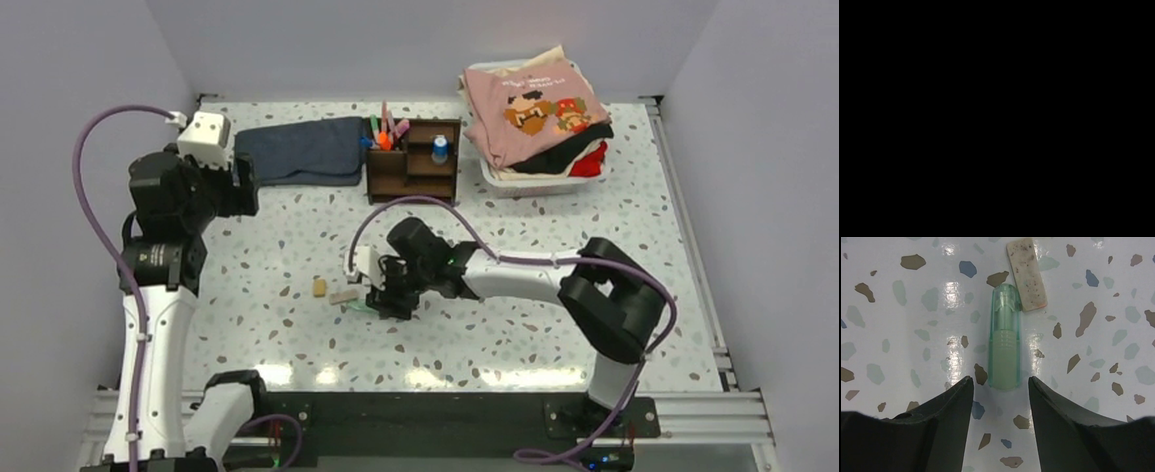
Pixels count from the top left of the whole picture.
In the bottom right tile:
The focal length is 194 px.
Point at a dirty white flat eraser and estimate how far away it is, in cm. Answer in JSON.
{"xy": [1027, 274], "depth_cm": 14.9}
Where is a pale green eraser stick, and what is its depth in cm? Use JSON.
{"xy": [1004, 337], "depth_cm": 15.3}
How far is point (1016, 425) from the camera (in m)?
0.175
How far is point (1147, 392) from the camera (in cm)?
17.2
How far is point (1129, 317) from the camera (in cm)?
16.5
